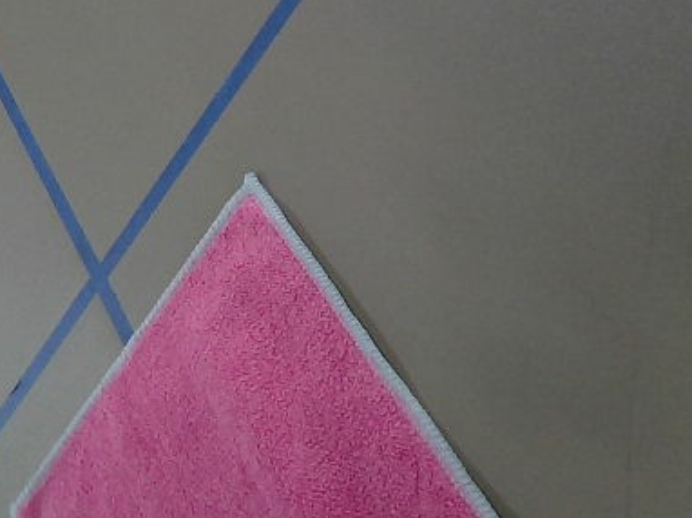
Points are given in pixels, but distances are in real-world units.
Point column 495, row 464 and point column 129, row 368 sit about 19.8 cm from each other.
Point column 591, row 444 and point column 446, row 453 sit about 5.2 cm from each other.
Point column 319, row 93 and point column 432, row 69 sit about 5.5 cm from each other.
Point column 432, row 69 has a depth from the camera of 30.9 cm.
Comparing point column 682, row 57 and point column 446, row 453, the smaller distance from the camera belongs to point column 682, row 57.
